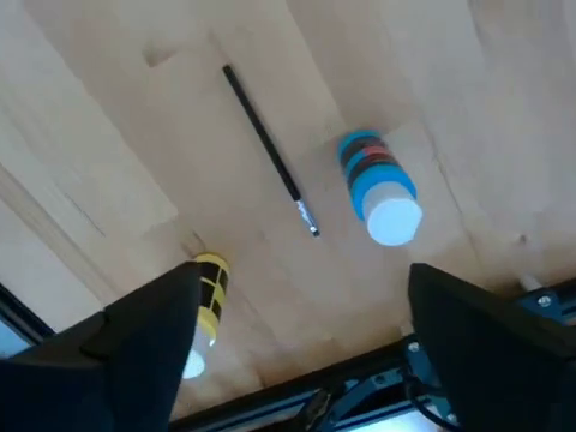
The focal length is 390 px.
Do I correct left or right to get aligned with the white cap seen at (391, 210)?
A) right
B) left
A
